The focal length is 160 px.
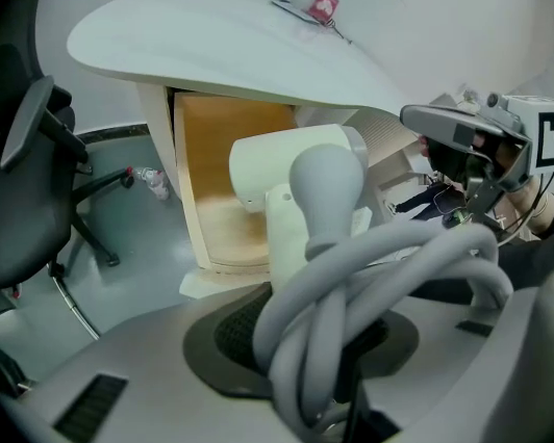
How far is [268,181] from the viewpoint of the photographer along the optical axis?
12.5 centimetres

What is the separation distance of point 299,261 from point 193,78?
145 millimetres

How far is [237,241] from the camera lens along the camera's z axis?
288 millimetres

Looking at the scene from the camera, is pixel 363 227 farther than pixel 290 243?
Yes

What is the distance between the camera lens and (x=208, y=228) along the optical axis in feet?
0.91

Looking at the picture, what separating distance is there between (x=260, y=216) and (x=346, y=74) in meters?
0.30

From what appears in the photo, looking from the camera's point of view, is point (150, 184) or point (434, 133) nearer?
point (434, 133)

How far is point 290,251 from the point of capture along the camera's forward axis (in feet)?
0.36

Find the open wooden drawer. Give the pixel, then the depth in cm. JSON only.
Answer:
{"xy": [209, 173], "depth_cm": 29.3}

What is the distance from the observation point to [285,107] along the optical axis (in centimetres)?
28.2

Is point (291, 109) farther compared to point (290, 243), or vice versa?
point (291, 109)

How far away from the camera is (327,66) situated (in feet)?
0.52

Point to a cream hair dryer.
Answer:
(298, 191)

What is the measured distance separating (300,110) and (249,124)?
0.391 feet

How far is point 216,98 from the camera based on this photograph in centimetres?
22.3

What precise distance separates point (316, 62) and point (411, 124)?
0.15m

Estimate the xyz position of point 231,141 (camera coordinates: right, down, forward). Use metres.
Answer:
(-0.103, -0.173, 0.317)

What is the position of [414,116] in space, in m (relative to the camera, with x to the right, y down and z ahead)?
(0.135, -0.103, 0.100)

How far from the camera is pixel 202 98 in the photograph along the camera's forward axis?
0.703ft
